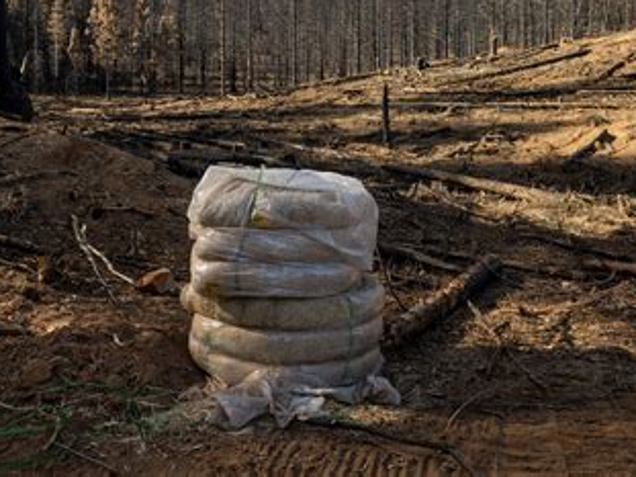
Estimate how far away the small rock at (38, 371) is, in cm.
460.2
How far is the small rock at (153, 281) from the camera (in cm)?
632.0
